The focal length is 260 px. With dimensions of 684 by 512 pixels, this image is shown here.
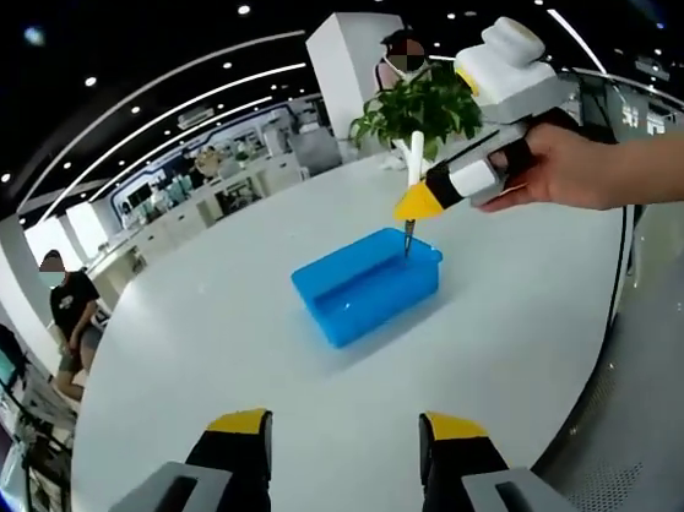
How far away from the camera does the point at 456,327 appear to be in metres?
0.265

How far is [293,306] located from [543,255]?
402 mm

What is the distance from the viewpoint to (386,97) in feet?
2.050

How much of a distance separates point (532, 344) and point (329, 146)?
2.691m

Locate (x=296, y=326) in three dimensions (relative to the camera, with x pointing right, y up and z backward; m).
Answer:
(-0.064, -0.096, -0.344)

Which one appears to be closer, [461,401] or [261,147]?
[461,401]

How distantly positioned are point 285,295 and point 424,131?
543 millimetres

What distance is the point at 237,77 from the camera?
11.026ft

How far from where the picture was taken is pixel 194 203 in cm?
223.6

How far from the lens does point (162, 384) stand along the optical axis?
306 mm

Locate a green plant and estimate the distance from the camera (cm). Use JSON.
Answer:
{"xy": [422, 102], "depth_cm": 55.0}

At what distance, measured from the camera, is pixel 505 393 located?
179mm

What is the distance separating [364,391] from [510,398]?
0.479 ft

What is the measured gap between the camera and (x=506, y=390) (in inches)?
7.15

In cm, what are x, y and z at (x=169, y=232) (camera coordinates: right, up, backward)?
(-170.0, 28.5, -215.3)

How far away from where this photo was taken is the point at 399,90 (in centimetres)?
59.7

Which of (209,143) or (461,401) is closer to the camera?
(461,401)

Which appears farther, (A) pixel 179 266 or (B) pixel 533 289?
(A) pixel 179 266
